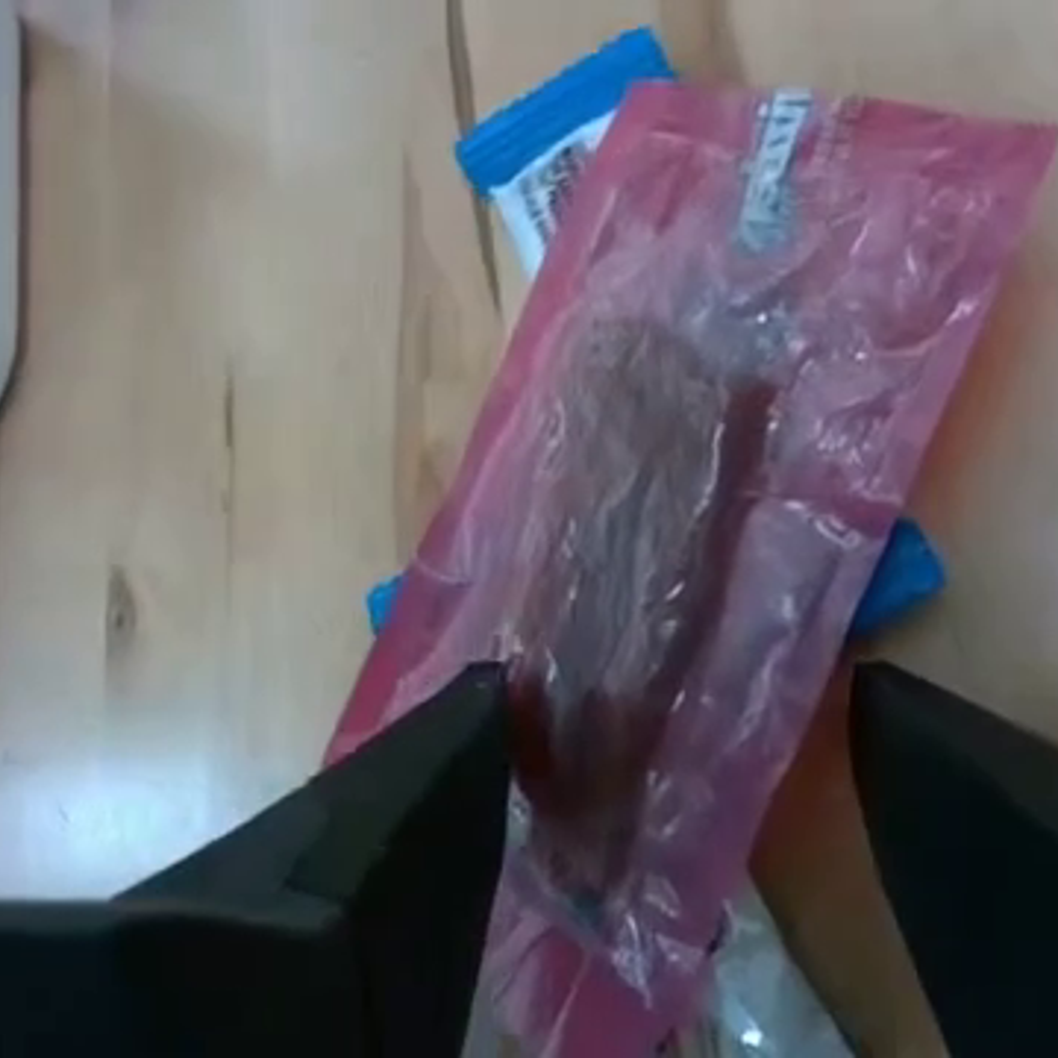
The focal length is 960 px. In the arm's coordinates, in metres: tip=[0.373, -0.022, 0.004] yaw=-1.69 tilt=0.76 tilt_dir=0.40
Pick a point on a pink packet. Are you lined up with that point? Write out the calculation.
Pink packet: pixel (677, 504)
Spot straight below the gripper: (686, 703)
Offset right in the picture ≈ 0.001 m
Offset up in the picture ≈ 0.022 m
Picture right, in the arm's axes = (cos(yaw), sin(yaw)) = (cos(-1.69), sin(-1.69)) = (-0.119, -0.993)
Picture up, in the arm's axes = (-sin(yaw), cos(yaw)) = (0.993, -0.119)
Move = offset right * picture right + offset up * picture up = 0.001 * (-0.119, -0.993) + 0.022 * (0.993, -0.119) = (0.022, -0.004) m
Target = tip + move = (0.373, -0.022) + (0.022, -0.004) = (0.395, -0.026) m
Distance to move = sqrt(0.022^2 + (-0.004)^2) = 0.022 m
Lined up (within 0.02 m)? 0.022 >= 0.02, so no
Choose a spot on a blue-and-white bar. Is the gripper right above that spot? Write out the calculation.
Blue-and-white bar: pixel (545, 148)
Spot straight below the gripper: (686, 703)
Offset right in the picture ≈ -0.018 m
Offset up in the picture ≈ 0.080 m
Picture right, in the arm's axes = (cos(yaw), sin(yaw)) = (cos(-1.69), sin(-1.69)) = (-0.119, -0.993)
Picture up, in the arm's axes = (-sin(yaw), cos(yaw)) = (0.993, -0.119)
Move = offset right * picture right + offset up * picture up = -0.018 * (-0.119, -0.993) + 0.080 * (0.993, -0.119) = (0.082, 0.008) m
Target = tip + move = (0.373, -0.022) + (0.082, 0.008) = (0.455, -0.014) m
Distance to move = sqrt(0.082^2 + 0.008^2) = 0.082 m
Lined up (within 0.02 m)? 0.082 >= 0.02, so no
